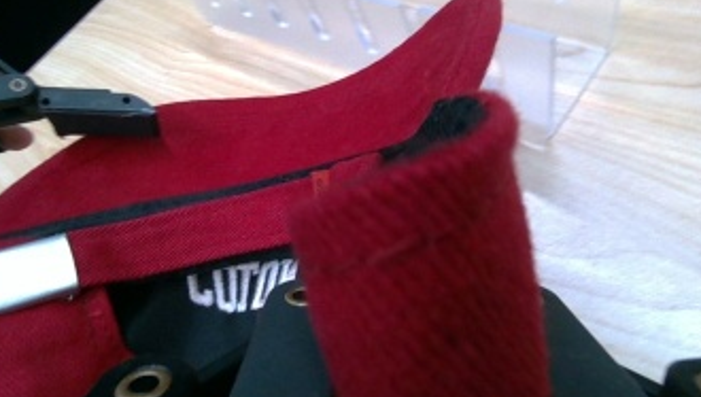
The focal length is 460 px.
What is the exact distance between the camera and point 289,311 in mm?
75

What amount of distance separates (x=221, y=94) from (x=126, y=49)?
0.482 ft

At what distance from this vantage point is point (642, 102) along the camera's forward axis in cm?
22.7

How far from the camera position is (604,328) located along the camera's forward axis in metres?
0.183

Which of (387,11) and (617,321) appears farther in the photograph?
(387,11)

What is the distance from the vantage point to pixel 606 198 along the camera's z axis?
0.686 ft

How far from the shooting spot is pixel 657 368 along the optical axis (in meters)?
0.171

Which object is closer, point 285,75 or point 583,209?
point 583,209

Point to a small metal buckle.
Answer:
[28, 272]

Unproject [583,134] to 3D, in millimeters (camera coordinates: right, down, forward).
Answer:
(115, -32, 228)

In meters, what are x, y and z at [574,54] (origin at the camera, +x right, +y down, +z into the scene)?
(0.122, -0.079, 0.252)

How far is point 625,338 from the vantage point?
0.179 m

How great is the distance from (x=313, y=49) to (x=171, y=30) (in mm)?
169

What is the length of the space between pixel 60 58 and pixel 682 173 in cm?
51.4

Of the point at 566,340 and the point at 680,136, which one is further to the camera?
the point at 680,136

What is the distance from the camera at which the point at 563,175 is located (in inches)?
8.70

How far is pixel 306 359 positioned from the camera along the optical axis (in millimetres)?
63

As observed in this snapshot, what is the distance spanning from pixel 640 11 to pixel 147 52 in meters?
0.369
